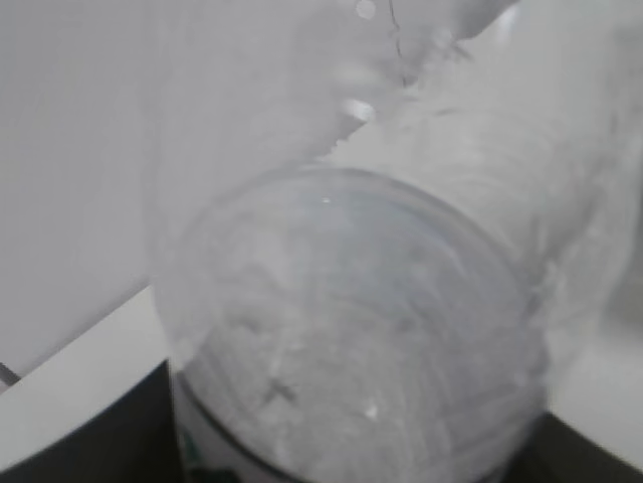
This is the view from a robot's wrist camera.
Prompt: Find which of the spot at pixel (591,437) and the spot at pixel (60,123) lies farther from the camera.
A. the spot at pixel (60,123)
B. the spot at pixel (591,437)
Response: A. the spot at pixel (60,123)

Prompt: What's the as-the-crow-flies distance from the spot at pixel (53,259) to the spot at pixel (73,184)?
A. 0.031 m
B. 0.051 m
Response: B. 0.051 m

Prompt: Which object has the greater depth, the spot at pixel (608,454) or the spot at pixel (38,357)?
A. the spot at pixel (38,357)
B. the spot at pixel (608,454)
Response: A. the spot at pixel (38,357)

Prompt: What is the distance between the spot at pixel (60,123) and the spot at pixel (38,357), measured point to point?
A. 0.110 m
B. 0.162 m
Response: B. 0.162 m

Prompt: How far apart, point to point, are the spot at pixel (608,454) and the spot at pixel (591,437)?
A. 0.287 m
B. 0.181 m
C. 0.114 m
Response: B. 0.181 m

Prompt: Estimate the camera's range to the spot at pixel (53,259).
A. 0.635 m
B. 0.157 m
C. 0.316 m
Response: C. 0.316 m

Prompt: Camera distance of the spot at pixel (73,184)?
A. 0.580 m
B. 0.305 m
Response: B. 0.305 m

